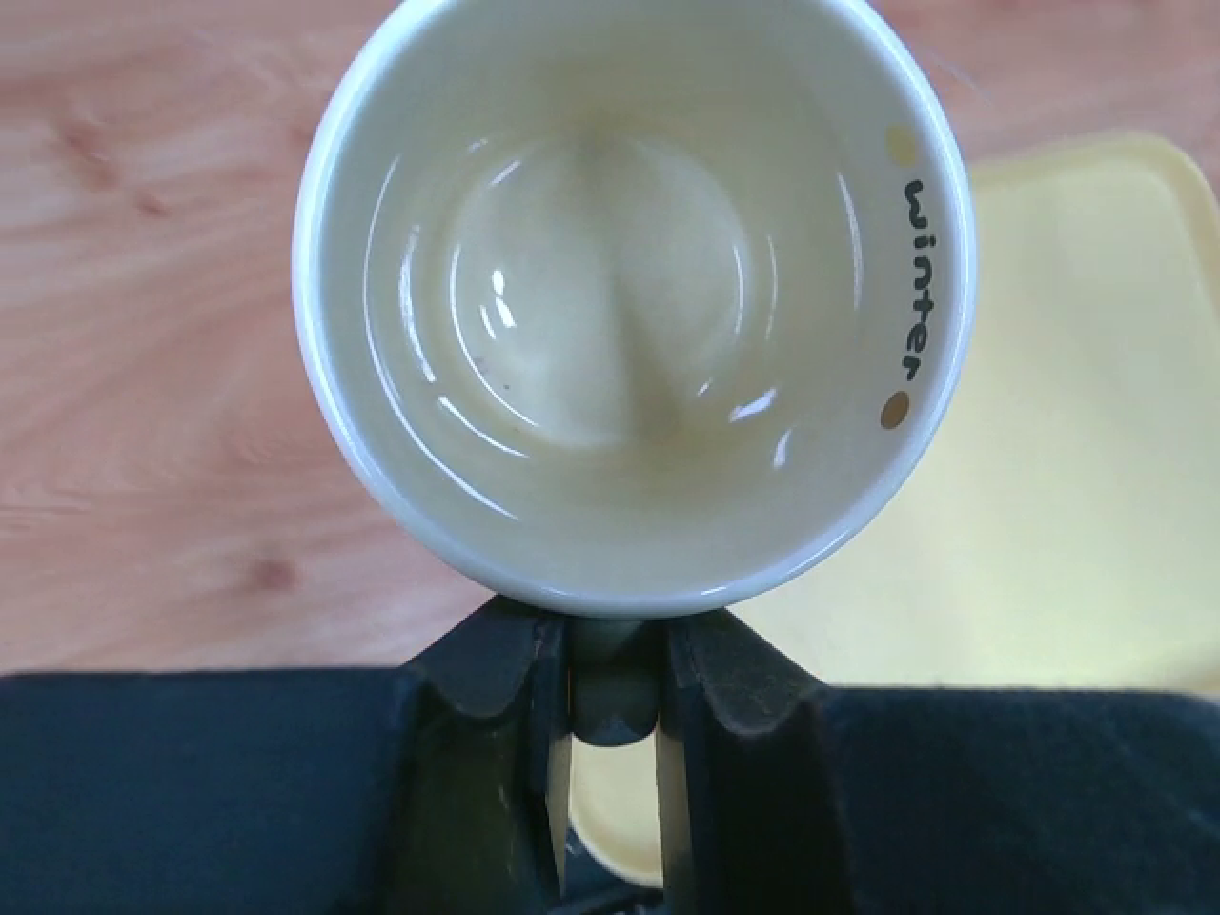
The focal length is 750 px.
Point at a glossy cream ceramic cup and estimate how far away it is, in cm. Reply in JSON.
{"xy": [633, 256], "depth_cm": 13.5}
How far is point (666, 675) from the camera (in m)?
0.103
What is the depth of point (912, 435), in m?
0.095
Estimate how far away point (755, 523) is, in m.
0.107
